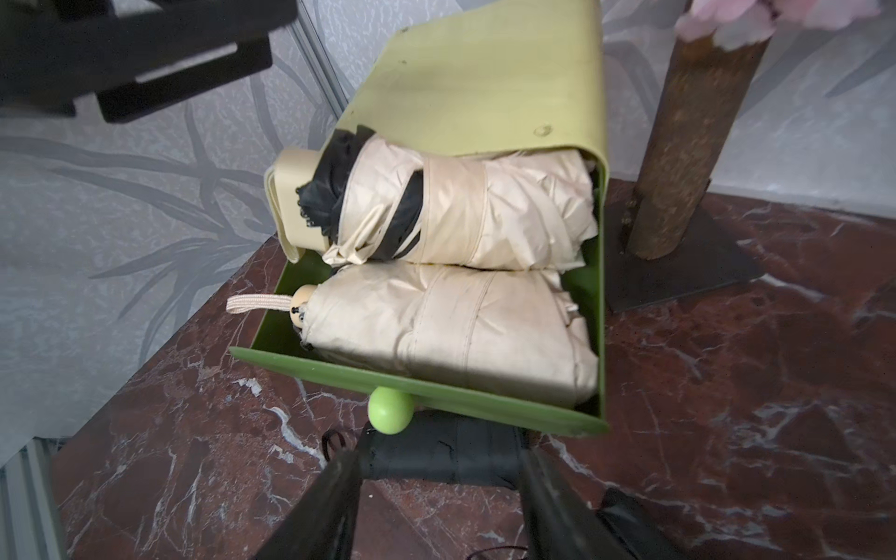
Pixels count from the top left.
What's the left-right separation from the fingertips to the round green knob? Use a full sentence.
Relative to the jaws, the side-to-side position of the round green knob is 2.4 cm to the left.

What distance is the round green knob from the camera at? Use a full sentence.
The estimated depth of the round green knob from the camera is 15.5 cm.

